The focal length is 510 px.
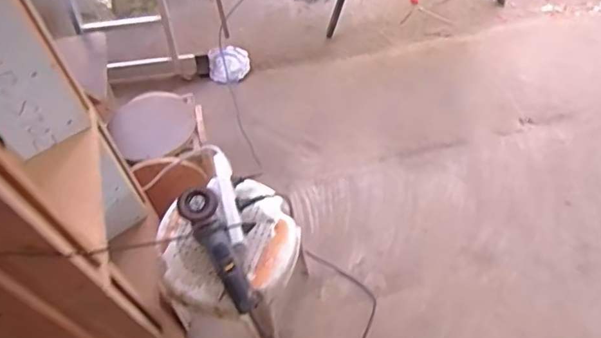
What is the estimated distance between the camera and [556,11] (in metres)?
2.374

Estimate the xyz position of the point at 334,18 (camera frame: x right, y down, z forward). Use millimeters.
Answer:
(154, -682, 2310)

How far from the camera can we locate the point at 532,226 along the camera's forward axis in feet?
5.445

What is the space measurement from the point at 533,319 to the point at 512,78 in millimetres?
1003

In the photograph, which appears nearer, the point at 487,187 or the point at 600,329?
the point at 600,329

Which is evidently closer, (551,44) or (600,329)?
(600,329)

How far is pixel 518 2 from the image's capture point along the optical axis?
241.3cm

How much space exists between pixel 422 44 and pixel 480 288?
1.174m

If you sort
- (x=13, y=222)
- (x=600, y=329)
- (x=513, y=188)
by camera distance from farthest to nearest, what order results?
(x=513, y=188)
(x=600, y=329)
(x=13, y=222)

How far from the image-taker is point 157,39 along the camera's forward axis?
2123 millimetres

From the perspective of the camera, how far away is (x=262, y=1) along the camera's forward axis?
2.385 m

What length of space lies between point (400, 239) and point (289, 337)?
463mm

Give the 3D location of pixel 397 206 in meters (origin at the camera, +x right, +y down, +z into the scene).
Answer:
(0.323, 0.127, 1.696)

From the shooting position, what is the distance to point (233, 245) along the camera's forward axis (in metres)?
1.105

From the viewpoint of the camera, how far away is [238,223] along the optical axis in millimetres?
1108

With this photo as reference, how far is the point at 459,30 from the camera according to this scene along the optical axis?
2.336 m

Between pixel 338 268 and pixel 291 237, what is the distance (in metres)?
0.467

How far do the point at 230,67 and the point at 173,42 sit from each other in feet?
0.851

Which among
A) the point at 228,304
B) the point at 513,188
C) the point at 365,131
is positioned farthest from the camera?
the point at 365,131

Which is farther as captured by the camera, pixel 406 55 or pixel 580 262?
pixel 406 55

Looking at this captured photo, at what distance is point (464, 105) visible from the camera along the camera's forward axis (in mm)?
1970

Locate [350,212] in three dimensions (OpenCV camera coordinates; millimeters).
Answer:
(167, 144, 1702)

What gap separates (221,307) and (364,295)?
57.3cm
